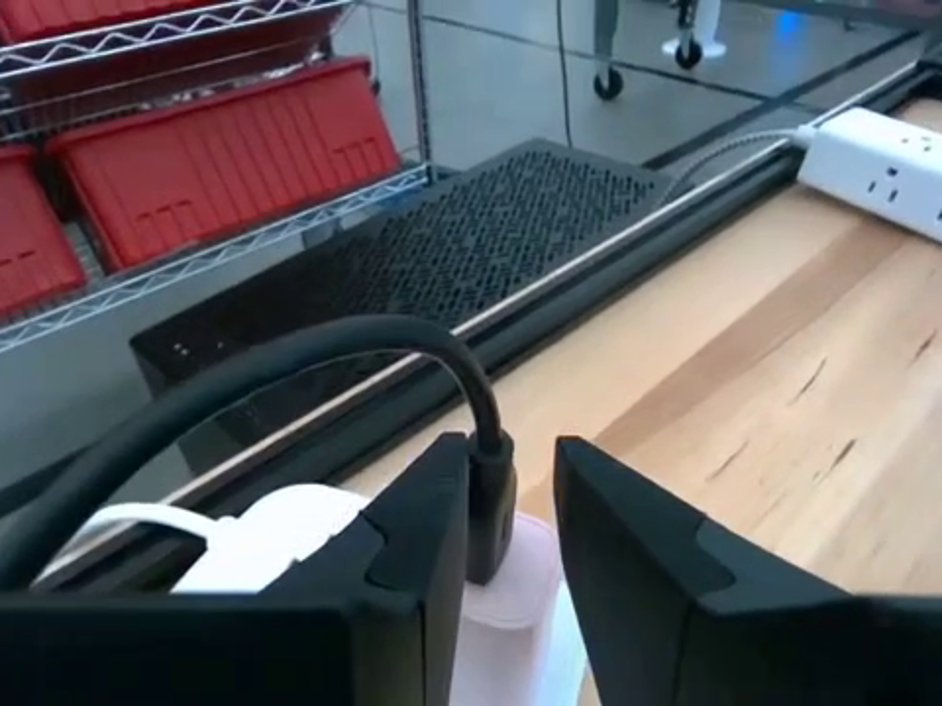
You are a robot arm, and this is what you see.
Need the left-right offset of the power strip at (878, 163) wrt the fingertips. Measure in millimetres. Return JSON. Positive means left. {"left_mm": -235}
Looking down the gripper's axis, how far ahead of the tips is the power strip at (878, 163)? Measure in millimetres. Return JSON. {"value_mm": 291}
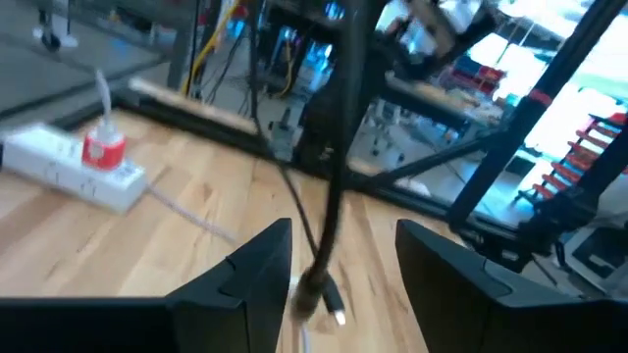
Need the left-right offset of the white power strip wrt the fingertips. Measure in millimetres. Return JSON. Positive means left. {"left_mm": 307}
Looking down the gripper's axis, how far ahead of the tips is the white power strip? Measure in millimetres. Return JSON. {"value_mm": 233}
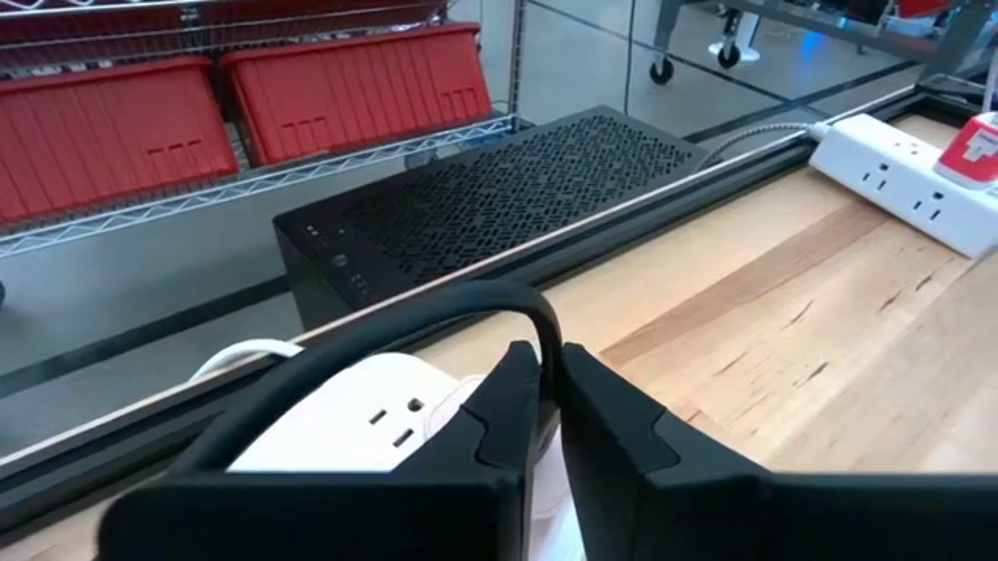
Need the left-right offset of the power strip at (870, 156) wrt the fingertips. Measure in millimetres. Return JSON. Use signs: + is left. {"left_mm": -221}
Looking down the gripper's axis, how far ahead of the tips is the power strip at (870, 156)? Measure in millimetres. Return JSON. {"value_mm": 228}
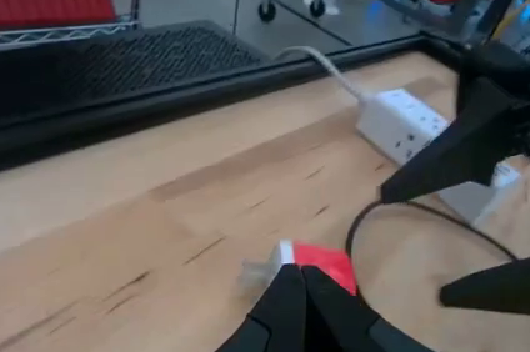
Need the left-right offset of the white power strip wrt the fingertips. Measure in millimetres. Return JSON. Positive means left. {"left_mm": -107}
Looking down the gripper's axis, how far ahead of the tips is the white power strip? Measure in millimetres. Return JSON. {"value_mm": 258}
